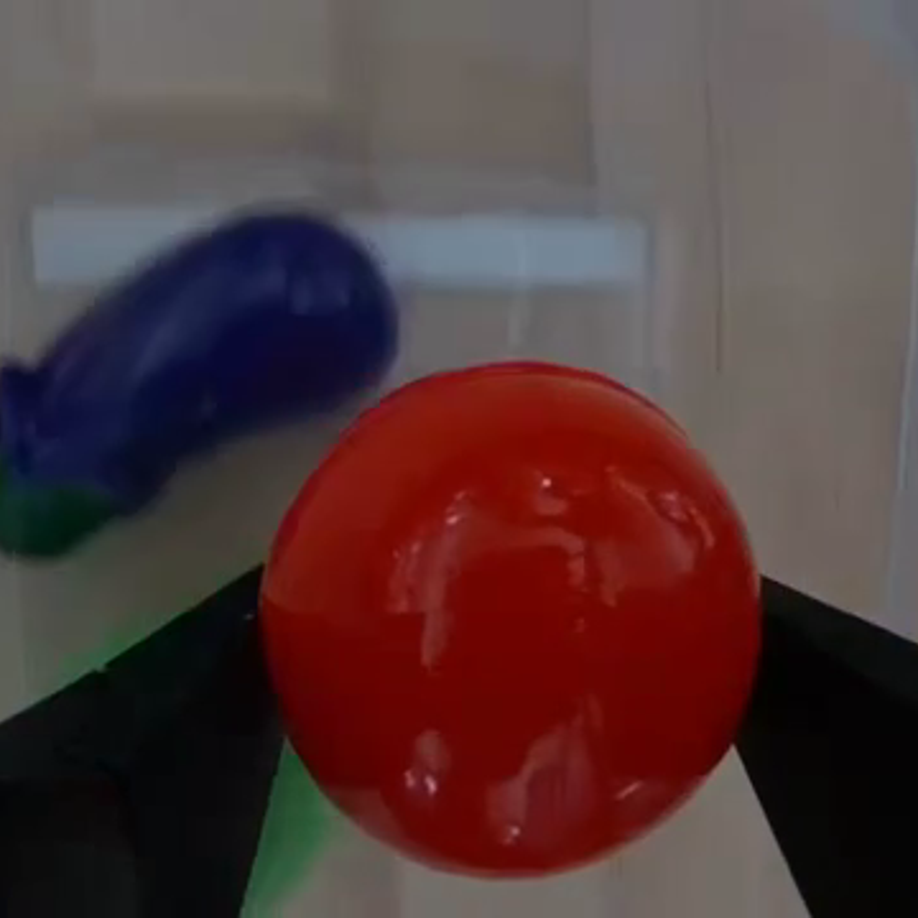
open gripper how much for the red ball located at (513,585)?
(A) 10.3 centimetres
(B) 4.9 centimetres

B

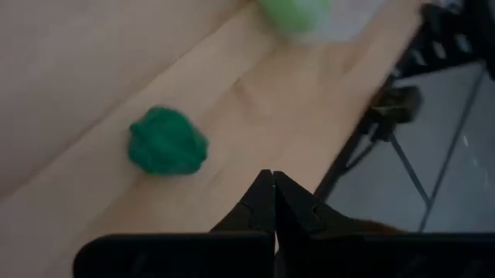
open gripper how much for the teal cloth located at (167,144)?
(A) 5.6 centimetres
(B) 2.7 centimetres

A

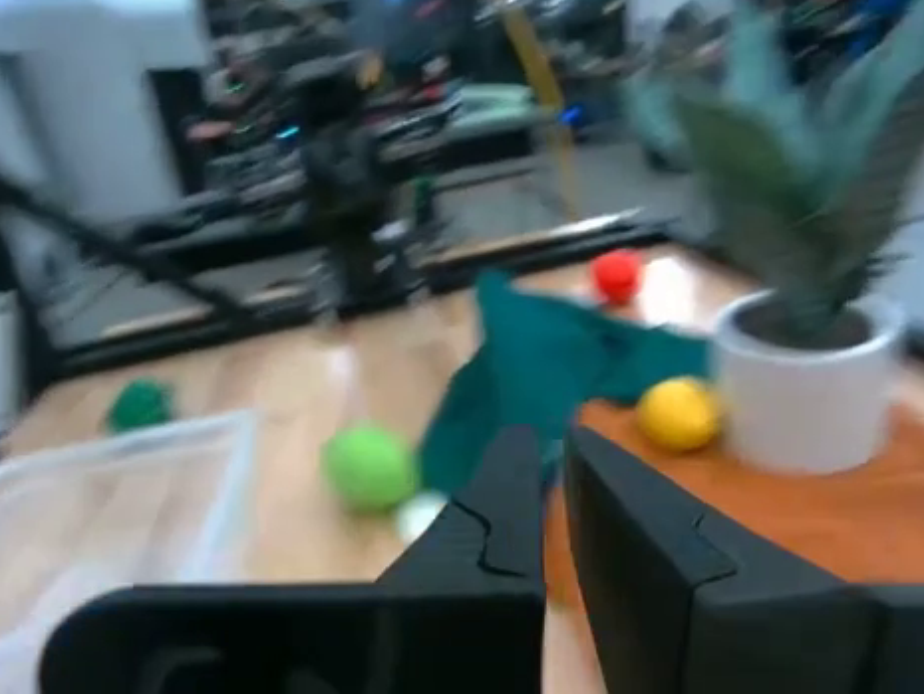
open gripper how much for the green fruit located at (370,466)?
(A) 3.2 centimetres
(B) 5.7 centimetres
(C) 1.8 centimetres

B

